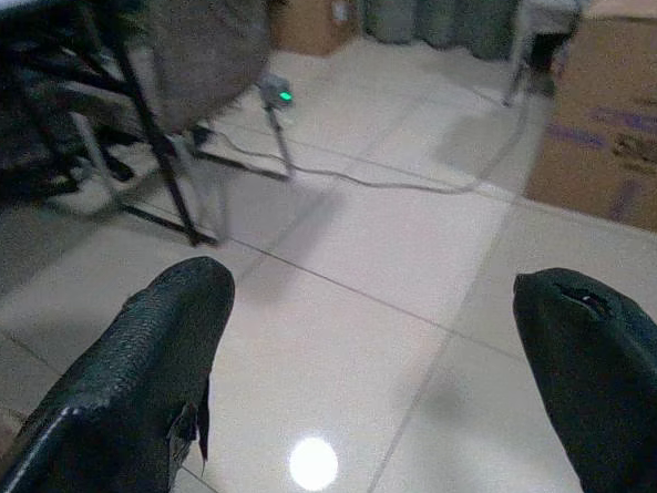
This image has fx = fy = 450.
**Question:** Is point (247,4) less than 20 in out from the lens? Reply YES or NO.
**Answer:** NO

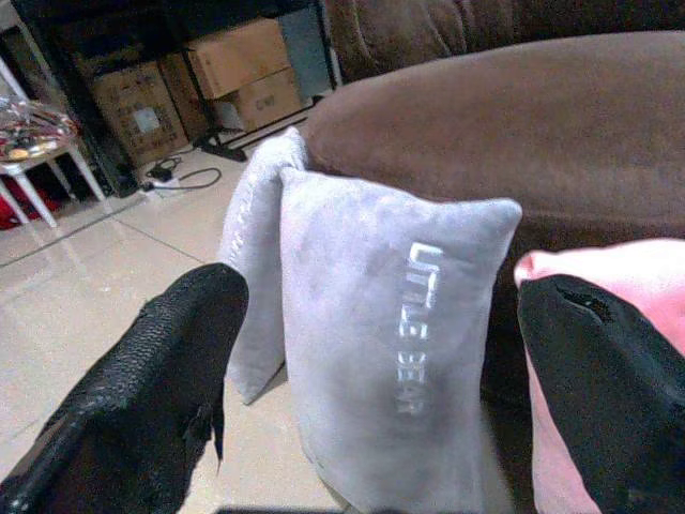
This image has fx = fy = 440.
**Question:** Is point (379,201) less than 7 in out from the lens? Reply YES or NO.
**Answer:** NO

